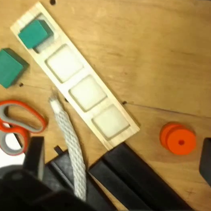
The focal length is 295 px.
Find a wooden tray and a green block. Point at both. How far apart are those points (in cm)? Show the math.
Wooden tray: pixel (77, 77), depth ~ 39.7 cm
Green block: pixel (34, 34), depth ~ 37.3 cm
Offset across the image ~ 7.5 cm
Depth offset = 39.7 - 37.3 = 2.4 cm
Straight-line distance = sqrt(offset across the image**2 + depth offset**2) = sqrt(7.5**2 + 2.4**2) = 7.9 cm
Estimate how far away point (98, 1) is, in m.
0.375
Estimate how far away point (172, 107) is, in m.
0.391
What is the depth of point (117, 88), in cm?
39.8
